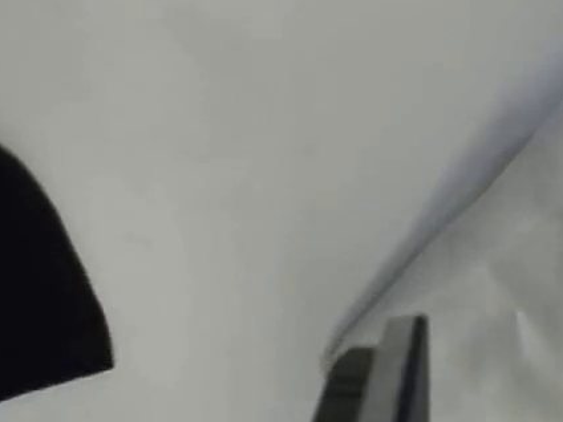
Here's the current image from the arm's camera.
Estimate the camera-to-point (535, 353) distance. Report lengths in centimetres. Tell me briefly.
It's roughly 38.6 cm from the lens.

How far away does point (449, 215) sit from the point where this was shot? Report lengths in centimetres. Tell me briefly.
The camera is 37.9 cm from point (449, 215).

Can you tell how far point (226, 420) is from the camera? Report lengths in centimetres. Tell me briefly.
Approximately 42.6 cm.

